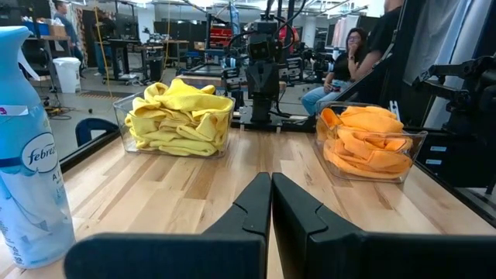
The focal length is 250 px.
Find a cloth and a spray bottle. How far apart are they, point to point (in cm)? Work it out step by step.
Cloth: pixel (367, 147), depth ≈ 48.1 cm
Spray bottle: pixel (36, 229), depth ≈ 25.8 cm
Difference in the image plane ≈ 45.6 cm
Depth difference = 48.1 - 25.8 = 22.3 cm
Distance = sqrt(difference in the image plane^2 + depth difference^2) = sqrt(45.6^2 + 22.3^2) = 50.8 cm
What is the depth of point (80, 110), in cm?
361.0
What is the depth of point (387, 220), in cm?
38.4
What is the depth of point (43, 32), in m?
3.656
